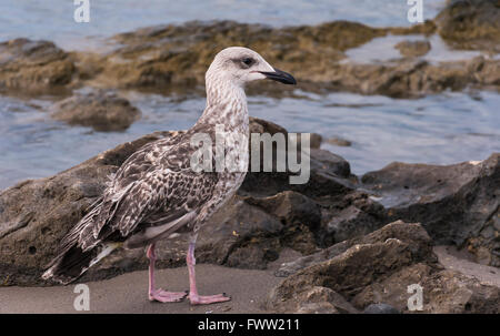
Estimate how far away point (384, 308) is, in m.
4.461
